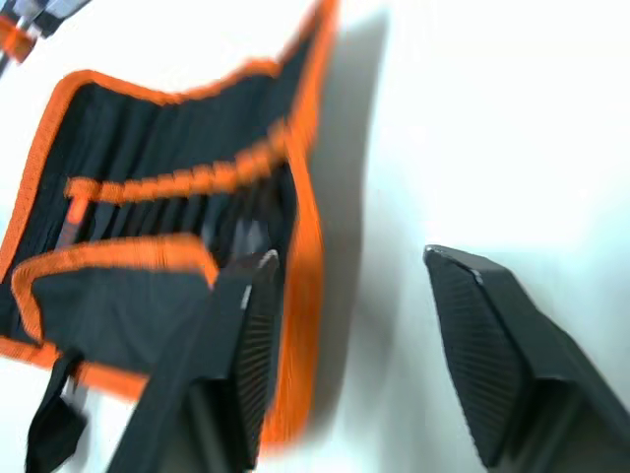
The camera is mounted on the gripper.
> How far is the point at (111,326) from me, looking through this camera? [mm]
161 millimeters.
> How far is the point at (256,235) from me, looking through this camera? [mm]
126 millimeters.
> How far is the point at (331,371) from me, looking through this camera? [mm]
114 millimeters.
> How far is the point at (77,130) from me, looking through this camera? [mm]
225 millimeters.
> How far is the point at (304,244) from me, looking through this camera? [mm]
106 millimeters.
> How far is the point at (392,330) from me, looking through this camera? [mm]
109 millimeters.
